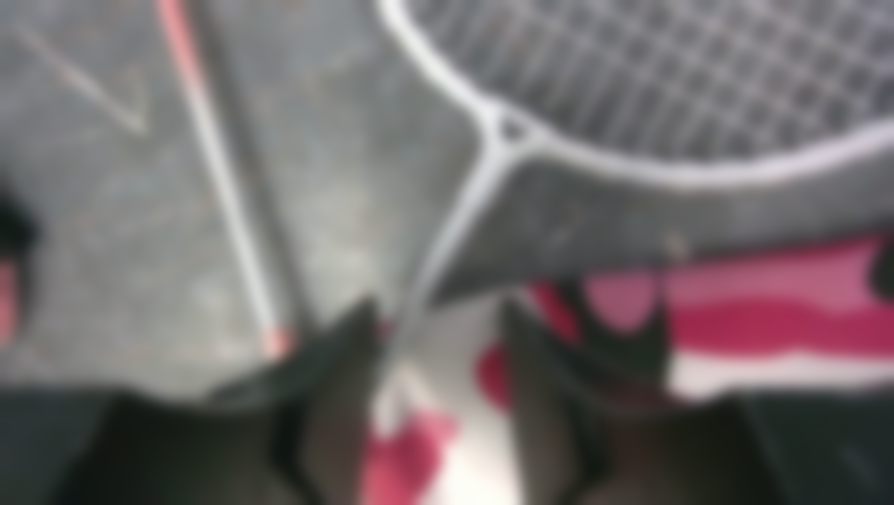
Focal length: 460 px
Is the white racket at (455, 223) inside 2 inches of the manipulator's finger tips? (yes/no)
yes
